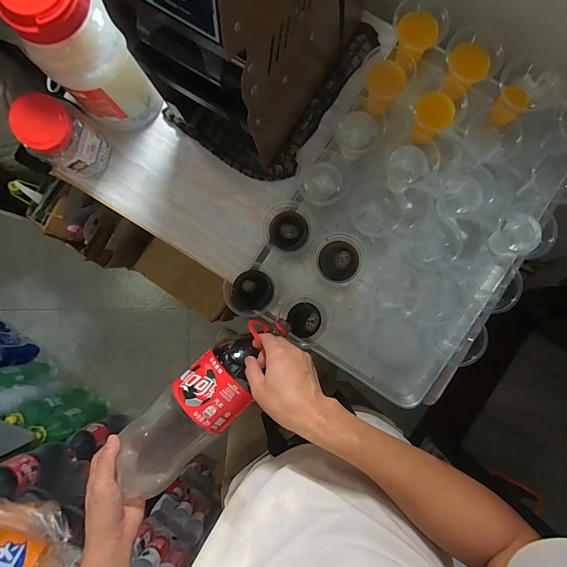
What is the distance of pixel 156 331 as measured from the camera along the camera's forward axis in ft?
4.804

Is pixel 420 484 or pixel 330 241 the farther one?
pixel 330 241

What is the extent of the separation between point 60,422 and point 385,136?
1484 millimetres

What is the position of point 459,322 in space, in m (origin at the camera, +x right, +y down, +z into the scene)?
(0.326, 0.073, 0.549)

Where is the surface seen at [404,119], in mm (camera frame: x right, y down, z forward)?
(233, -309, 603)

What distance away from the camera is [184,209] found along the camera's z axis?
64.3 centimetres

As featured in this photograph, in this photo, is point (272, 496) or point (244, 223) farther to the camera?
point (244, 223)

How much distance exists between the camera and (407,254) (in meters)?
0.579

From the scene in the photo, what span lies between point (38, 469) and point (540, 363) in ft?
6.318

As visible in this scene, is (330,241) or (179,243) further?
(179,243)

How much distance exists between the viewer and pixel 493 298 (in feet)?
1.719

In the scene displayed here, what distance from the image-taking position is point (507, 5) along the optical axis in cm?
53.4

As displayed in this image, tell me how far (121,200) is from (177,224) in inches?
4.96

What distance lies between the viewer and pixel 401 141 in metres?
0.618

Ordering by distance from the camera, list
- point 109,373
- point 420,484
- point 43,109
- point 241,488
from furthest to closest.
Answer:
point 109,373 → point 43,109 → point 241,488 → point 420,484

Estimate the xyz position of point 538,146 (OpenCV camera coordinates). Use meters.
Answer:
(0.475, -0.253, 0.564)

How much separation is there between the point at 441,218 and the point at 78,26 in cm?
64.3

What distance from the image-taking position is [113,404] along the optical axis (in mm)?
1433

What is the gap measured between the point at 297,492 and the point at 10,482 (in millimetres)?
1001

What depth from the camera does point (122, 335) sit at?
1481 millimetres

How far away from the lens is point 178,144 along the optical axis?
0.656 m

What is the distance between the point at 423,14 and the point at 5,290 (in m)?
1.890

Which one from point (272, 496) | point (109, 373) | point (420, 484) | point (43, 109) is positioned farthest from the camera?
point (109, 373)
